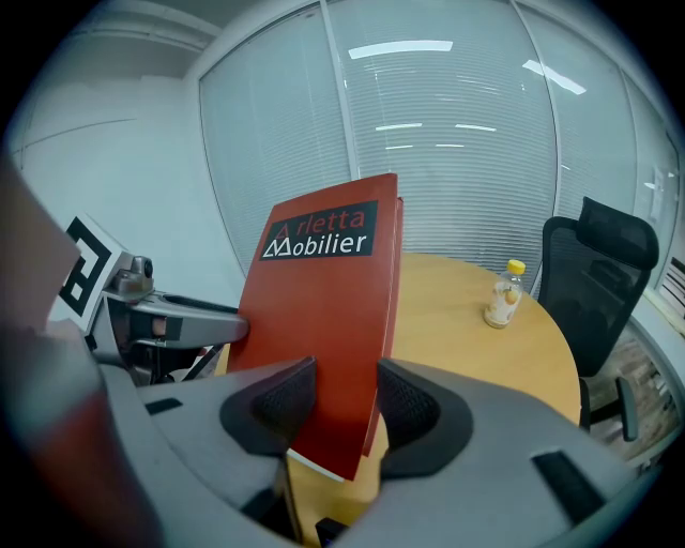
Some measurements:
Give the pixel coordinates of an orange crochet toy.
This image doesn't seem to have an orange crochet toy in it.

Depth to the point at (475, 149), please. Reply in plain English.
The camera depth at the point at (475, 149) is 20.2 inches.

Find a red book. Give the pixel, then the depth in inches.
(320, 310), 4.6 inches

